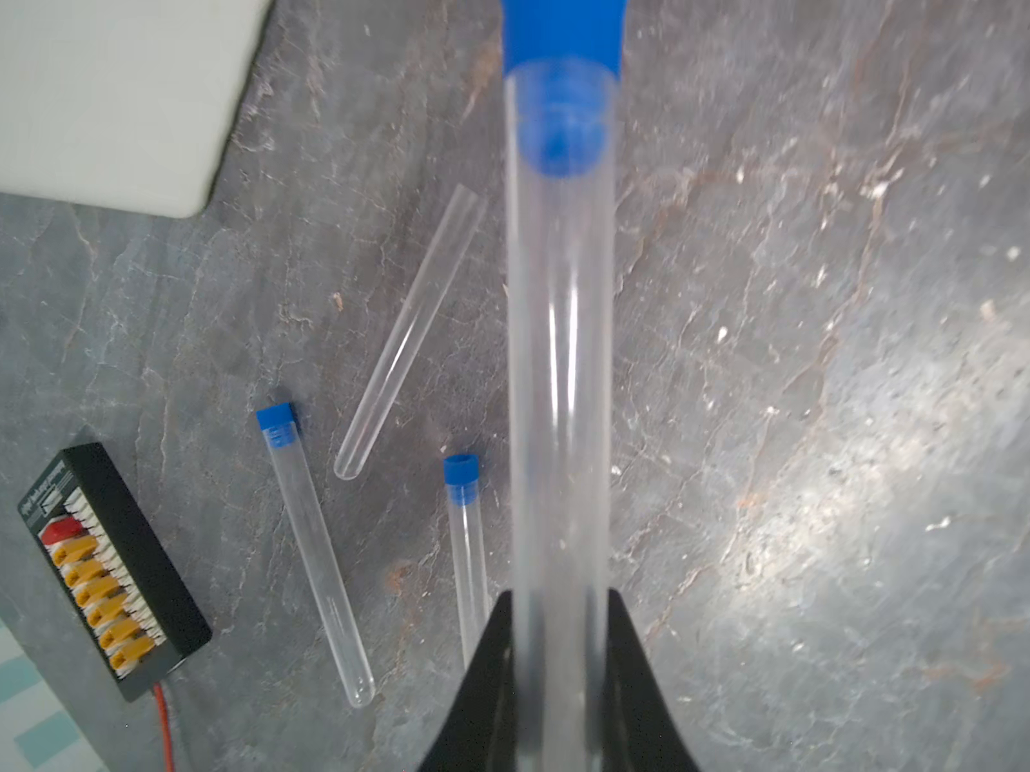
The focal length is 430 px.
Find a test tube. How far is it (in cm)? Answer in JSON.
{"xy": [276, 421], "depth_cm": 22.8}
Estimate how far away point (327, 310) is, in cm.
22.5
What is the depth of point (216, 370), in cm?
25.0
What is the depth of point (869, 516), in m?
0.169
